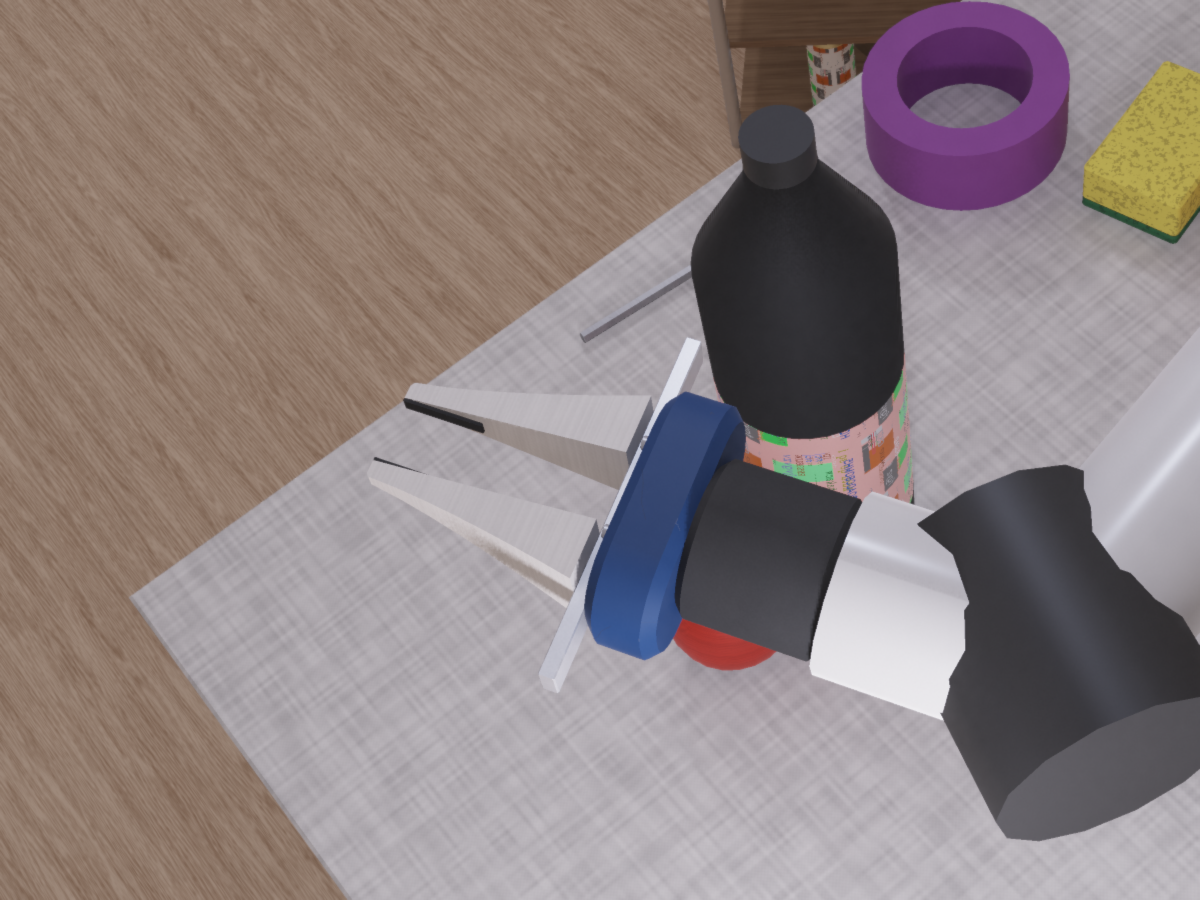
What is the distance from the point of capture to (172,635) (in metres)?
1.073

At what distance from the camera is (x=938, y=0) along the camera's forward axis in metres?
2.211

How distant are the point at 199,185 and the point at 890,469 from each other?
67.21 inches

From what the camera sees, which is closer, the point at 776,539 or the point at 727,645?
the point at 776,539

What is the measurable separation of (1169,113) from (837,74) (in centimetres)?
120.3

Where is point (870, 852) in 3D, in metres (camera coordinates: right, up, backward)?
(0.128, -0.191, -0.944)

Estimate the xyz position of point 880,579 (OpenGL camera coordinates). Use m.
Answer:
(0.087, -0.040, -0.615)

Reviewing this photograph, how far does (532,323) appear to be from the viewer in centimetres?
114.3

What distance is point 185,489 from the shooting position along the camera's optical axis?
2243mm

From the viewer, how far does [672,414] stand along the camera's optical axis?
65.3 cm

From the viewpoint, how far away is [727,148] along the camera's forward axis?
2374 millimetres

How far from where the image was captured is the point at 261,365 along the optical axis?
2.318 m

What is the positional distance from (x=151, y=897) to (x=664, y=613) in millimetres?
1477

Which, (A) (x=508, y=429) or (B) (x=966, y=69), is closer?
(A) (x=508, y=429)

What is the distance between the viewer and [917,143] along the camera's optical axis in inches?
43.49

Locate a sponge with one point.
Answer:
(1152, 158)

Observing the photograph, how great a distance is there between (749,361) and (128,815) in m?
1.373

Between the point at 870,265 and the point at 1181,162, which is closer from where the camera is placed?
the point at 870,265
